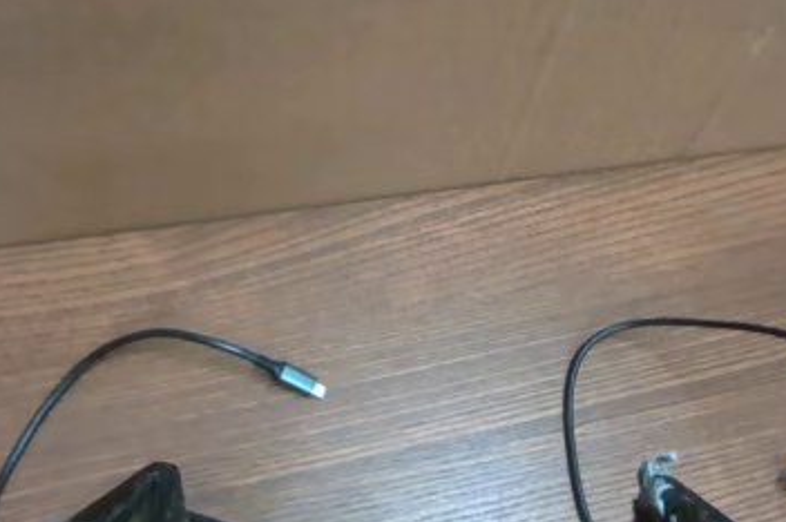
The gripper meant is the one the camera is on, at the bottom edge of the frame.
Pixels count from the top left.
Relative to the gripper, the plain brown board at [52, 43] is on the left.
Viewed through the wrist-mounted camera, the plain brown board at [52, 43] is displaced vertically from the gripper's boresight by 1.3 centimetres up.
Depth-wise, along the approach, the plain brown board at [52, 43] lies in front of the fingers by 25.4 centimetres.
